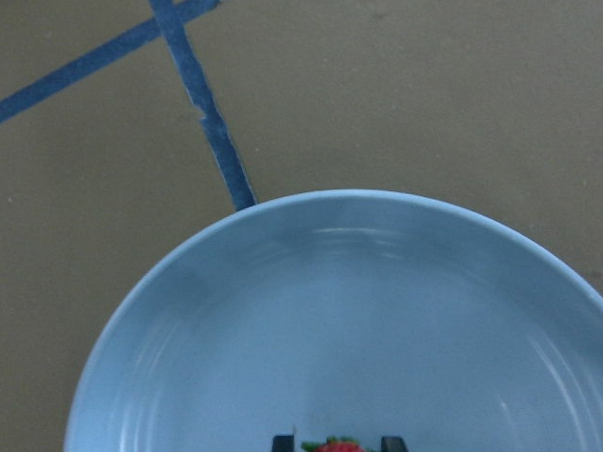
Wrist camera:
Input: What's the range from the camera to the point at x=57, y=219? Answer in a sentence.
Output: I'd estimate 19.1cm.
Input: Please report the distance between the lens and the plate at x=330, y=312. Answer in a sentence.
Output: I'd say 16.4cm.
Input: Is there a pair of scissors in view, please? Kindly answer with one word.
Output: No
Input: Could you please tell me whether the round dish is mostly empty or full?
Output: The dish is mostly empty, with just a small part of a red and green object visible at the bottom edge of the photo.
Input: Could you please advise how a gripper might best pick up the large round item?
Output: Grip it gently by its raised rim and keep it level so that nothing on it slides off.
